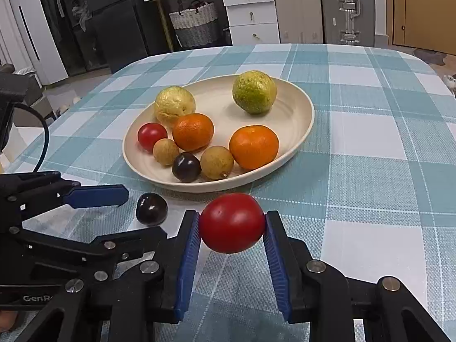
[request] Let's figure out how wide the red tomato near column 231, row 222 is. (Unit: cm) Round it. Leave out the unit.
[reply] 3
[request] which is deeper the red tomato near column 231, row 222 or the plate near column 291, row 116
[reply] plate
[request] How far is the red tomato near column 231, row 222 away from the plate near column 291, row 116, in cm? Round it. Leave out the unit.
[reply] 19
